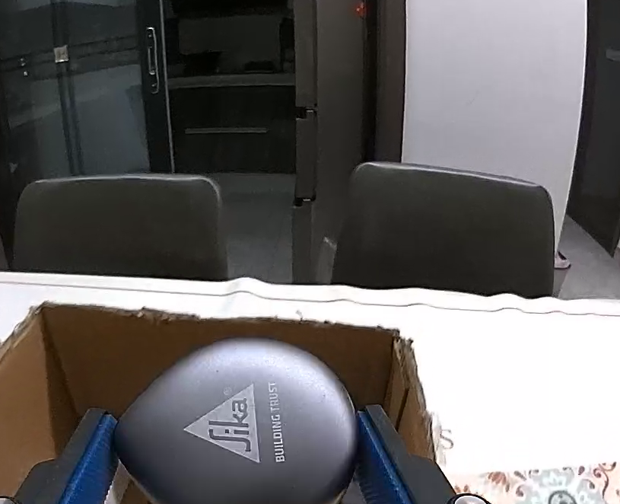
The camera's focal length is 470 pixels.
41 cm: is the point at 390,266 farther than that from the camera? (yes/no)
Yes
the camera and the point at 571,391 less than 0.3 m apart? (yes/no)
No
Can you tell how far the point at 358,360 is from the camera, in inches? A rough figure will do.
Around 11 in
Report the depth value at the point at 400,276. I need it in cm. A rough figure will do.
Around 76 cm
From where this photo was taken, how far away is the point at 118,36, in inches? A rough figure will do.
Around 52 in
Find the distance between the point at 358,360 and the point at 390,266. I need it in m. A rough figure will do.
Around 0.50 m
